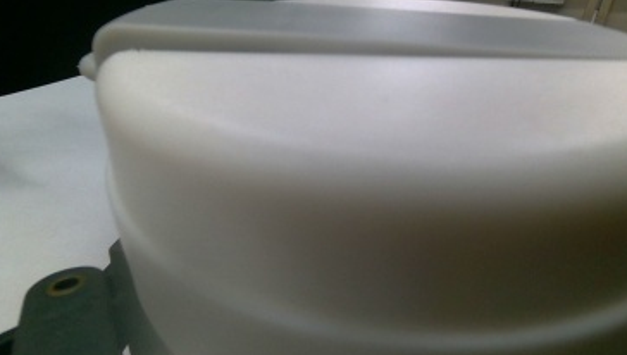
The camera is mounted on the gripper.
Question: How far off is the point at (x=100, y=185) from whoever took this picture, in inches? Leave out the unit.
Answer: 10.8

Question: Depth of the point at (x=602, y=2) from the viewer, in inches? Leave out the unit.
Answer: 43.3

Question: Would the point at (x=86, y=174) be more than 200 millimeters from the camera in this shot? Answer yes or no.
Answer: yes

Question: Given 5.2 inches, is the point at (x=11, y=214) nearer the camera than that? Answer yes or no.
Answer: no

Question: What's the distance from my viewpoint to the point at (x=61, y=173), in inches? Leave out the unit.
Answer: 11.4

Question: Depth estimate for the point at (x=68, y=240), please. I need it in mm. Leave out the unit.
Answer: 227

